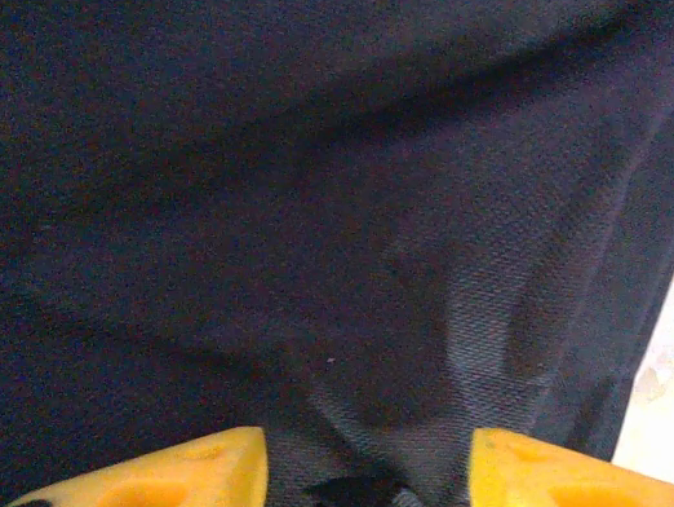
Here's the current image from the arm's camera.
What's the camera depth reading for the spot at 557,489, in cm? 6.8
Is it more than 40 centimeters from the camera to the spot at 641,446? (yes/no) No
Which one's further back, the spot at 660,344 or the spot at 137,496? spot at 660,344
Determine whether the spot at 183,481 is positioned at a distance of less than 20 centimeters from the camera. (yes/no) Yes
What's the distance from my viewpoint to the spot at 80,485, in cm? 7.0
